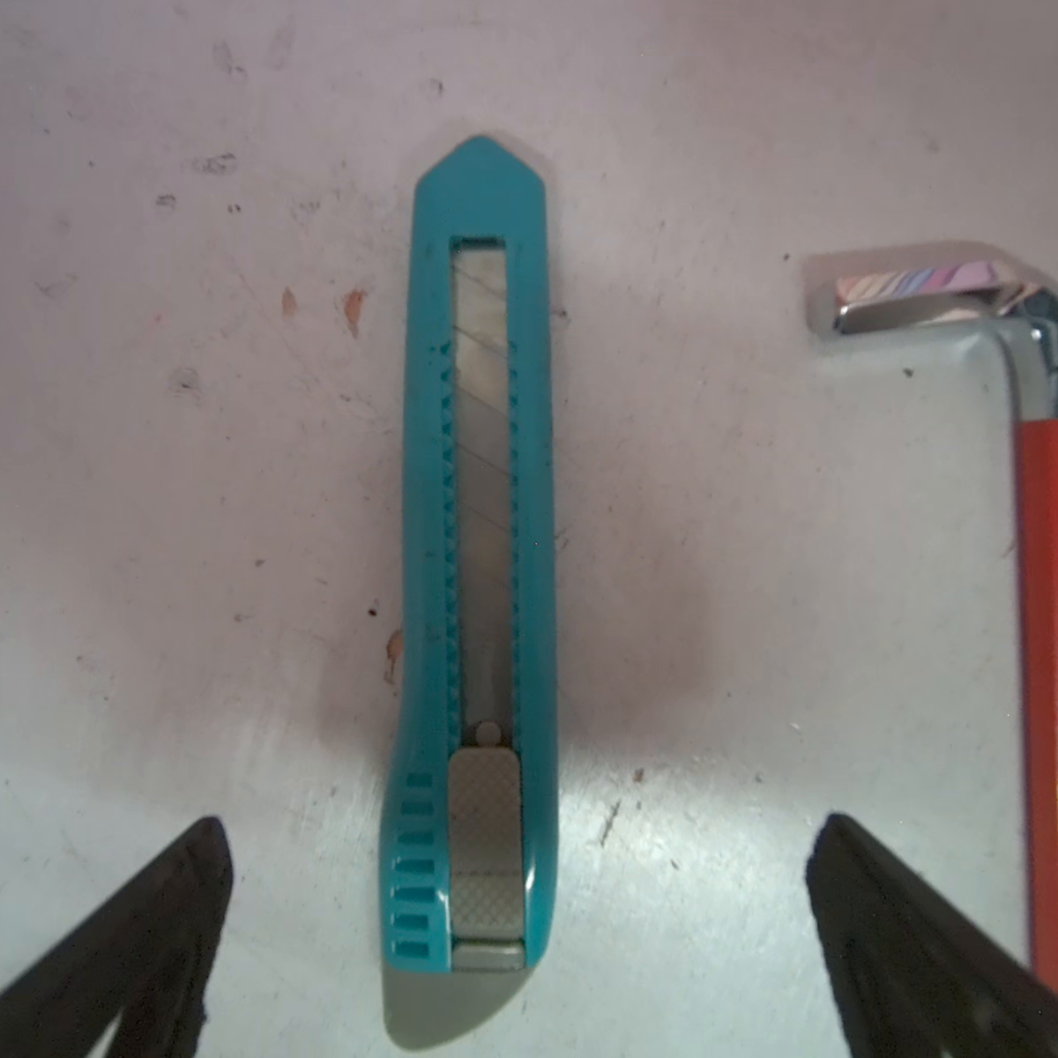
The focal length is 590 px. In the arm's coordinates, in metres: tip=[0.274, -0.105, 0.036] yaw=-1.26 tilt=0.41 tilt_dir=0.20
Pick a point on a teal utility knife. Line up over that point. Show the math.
Teal utility knife: pixel (471, 784)
Spot straight below the gripper: (505, 811)
Gap right in the image ≈ -0.007 m
Gap up in the image ≈ 0.004 m
Image right, in the arm's axes = (cos(yaw), sin(yaw)) = (cos(-1.26), sin(-1.26)) = (0.306, -0.952)
Image up, in the arm's axes = (-sin(yaw), cos(yaw)) = (0.952, 0.306)
Move = gap right × image right + gap up × image up = -0.007 × (0.306, -0.952) + 0.004 × (0.952, 0.306) = (0.002, 0.008) m
Goal = tip + move = (0.274, -0.105) + (0.002, 0.008) = (0.276, -0.097) m
Distance to move = √(0.002² + 0.008²) = 0.008 m
Lined up before moving (within 0.02 m)? 0.008 < 0.02, so yes
